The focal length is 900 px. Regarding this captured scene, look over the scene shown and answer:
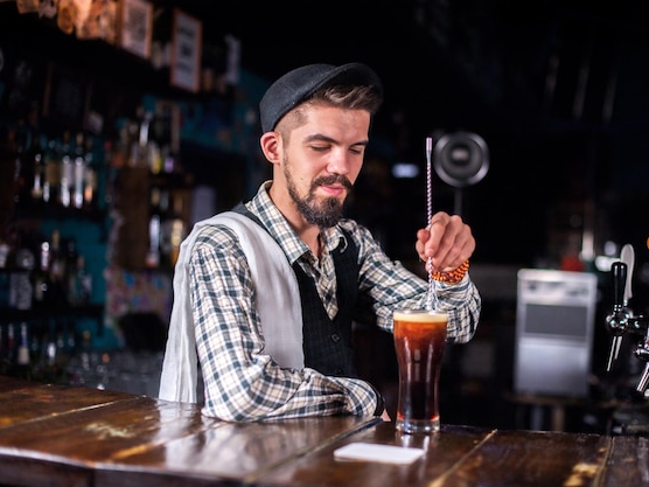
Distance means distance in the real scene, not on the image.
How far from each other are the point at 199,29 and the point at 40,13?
5.14 feet

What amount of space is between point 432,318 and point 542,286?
5000 millimetres

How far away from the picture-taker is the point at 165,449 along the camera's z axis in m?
1.52

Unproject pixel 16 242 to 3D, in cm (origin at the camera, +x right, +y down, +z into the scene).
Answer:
(-133, -1, 394)

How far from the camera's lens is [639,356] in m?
2.13

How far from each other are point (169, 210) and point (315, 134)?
3360 mm

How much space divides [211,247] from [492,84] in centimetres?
755

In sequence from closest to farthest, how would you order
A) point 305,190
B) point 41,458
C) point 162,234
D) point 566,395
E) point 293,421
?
point 41,458 < point 293,421 < point 305,190 < point 162,234 < point 566,395

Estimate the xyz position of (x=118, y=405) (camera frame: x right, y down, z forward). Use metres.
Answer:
(-0.44, 0.35, 1.94)

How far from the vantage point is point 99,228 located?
4972mm

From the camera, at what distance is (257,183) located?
727 centimetres

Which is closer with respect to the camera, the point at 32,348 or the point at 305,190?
the point at 305,190

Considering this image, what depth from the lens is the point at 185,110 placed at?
6.02m

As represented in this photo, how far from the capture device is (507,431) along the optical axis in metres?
1.80

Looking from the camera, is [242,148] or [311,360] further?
[242,148]

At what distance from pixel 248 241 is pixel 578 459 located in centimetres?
90

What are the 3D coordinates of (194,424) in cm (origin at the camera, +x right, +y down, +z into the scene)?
(-25, 35, 175)

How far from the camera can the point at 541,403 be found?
20.5 feet

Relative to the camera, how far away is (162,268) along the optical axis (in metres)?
5.21

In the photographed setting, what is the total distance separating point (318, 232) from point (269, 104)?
0.35 metres

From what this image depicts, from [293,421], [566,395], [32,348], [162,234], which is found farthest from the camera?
[566,395]

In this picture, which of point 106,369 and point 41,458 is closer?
point 41,458

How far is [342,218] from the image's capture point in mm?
2400
